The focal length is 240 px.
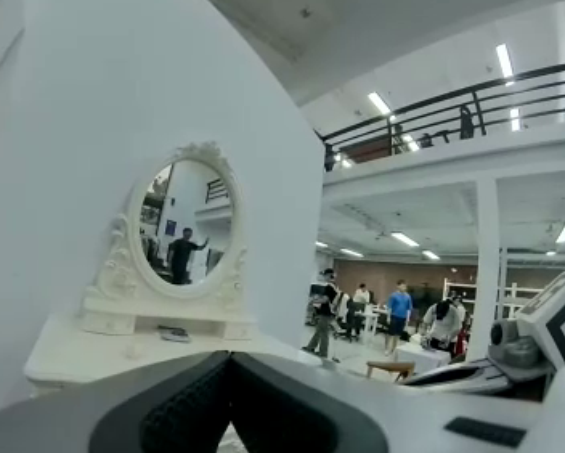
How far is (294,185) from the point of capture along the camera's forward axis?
1521 mm

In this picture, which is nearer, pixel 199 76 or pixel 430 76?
pixel 199 76

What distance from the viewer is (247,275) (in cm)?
122.5

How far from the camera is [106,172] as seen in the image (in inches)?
30.62

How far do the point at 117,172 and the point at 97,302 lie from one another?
0.513m

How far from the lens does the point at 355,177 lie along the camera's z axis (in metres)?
3.936

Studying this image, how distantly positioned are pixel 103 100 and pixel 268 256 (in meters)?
1.105

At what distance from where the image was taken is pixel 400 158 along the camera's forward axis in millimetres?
3344

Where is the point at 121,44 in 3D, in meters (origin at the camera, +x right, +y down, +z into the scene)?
(-0.690, -0.860, 0.804)

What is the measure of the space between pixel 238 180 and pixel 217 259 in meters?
0.399

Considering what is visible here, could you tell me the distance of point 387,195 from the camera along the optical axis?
12.024ft

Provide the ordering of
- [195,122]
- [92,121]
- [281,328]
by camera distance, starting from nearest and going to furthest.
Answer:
[92,121] → [195,122] → [281,328]

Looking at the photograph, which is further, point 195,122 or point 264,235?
point 264,235

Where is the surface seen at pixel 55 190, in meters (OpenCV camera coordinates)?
(-0.814, -0.144, 0.641)

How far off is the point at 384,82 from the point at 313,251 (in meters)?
5.010

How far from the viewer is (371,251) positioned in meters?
6.659

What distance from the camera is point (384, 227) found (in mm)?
5593

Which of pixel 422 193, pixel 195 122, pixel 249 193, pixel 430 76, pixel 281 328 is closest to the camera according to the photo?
pixel 195 122

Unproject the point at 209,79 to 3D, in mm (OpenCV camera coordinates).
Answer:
(-353, -779, 1125)

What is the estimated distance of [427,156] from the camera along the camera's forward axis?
3.048 meters

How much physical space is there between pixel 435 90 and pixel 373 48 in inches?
69.76

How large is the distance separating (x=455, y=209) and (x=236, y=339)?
4.256 meters
